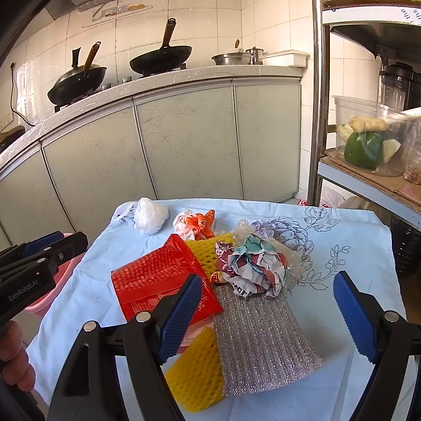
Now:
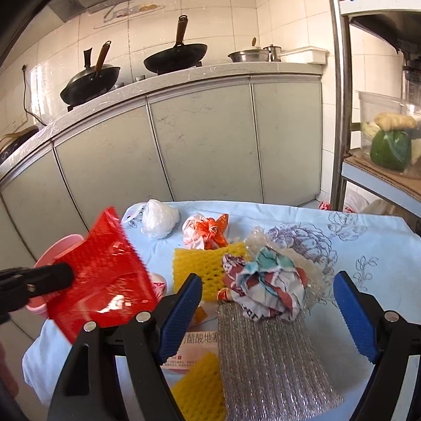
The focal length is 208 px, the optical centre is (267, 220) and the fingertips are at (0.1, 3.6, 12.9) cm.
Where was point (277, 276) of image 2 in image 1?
[262, 258]
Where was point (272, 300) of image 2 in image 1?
[258, 278]
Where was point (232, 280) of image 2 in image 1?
[224, 263]
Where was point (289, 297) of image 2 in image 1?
[272, 275]
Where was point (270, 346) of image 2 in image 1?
[258, 319]
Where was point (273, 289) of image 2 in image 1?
[258, 268]
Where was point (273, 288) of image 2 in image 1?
[259, 267]
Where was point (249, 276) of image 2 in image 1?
[239, 257]
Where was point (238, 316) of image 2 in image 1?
[229, 296]
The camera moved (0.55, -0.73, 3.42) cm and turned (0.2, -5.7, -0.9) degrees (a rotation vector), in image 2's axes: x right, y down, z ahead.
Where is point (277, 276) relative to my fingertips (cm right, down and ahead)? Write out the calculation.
In image 1: (262, 258)
Lens distortion: too large to triangulate
Depth by eye ≈ 15.5 cm
Right of the camera = (x − centre x) × depth ÷ focal length = (277 − 267) × 15.5 ÷ 208 = 0.7 cm
Down from the camera = (y − centre y) × depth ÷ focal length = (276 − 220) × 15.5 ÷ 208 = 4.2 cm
From the fingertips = (right, down, depth) − fingertips = (0.7, 4.2, 15.5) − (0.1, 3.6, 12.9) = (0.6, 0.6, 2.6) cm
Between the fingers? no
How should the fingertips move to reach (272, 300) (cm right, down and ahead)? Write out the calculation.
In image 1: (258, 278)
Lens distortion: too large to triangulate
Depth by eye ≈ 14.5 cm
Right of the camera ≈ 0.4 cm
Down from the camera ≈ 6.0 cm
From the fingertips = (right, down, depth) − fingertips = (0.4, 6.0, 14.5) − (0.1, 3.6, 12.9) = (0.3, 2.4, 1.6) cm
Between the fingers? no
